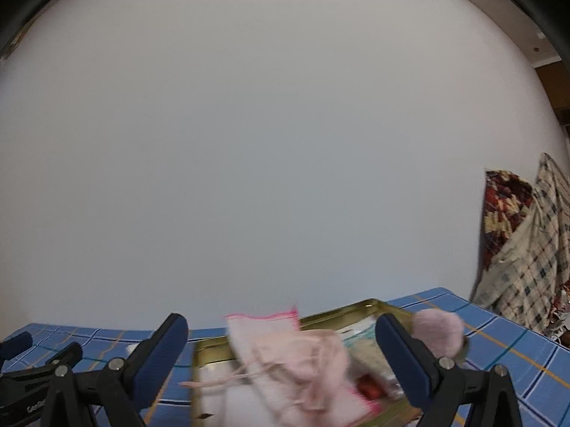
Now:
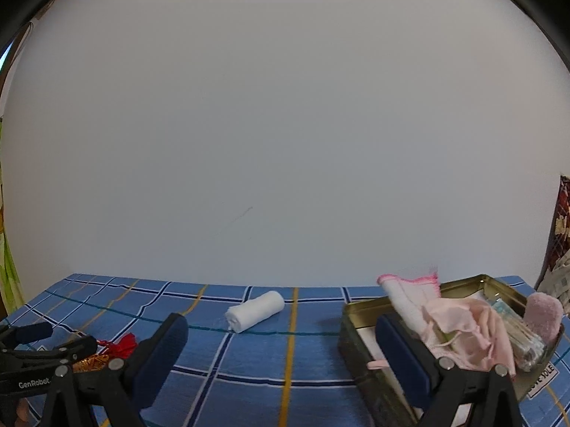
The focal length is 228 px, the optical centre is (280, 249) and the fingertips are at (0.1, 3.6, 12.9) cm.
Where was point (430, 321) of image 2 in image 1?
[257, 355]
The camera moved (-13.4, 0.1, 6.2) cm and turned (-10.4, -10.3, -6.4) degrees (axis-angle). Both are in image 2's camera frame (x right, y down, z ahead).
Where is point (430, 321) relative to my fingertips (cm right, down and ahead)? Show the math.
In image 1: (257, 355)
Lens distortion: too large to triangulate
Estimated depth ≈ 18.1 cm
Right of the camera ≈ 14.9 cm
Down from the camera ≈ 7.2 cm
From the fingertips = (right, down, depth) - fingertips = (14.9, 7.2, 18.1) - (0.1, 3.6, 12.9) = (14.8, 3.6, 5.2) cm
Would closing now pinch that exact spot? no
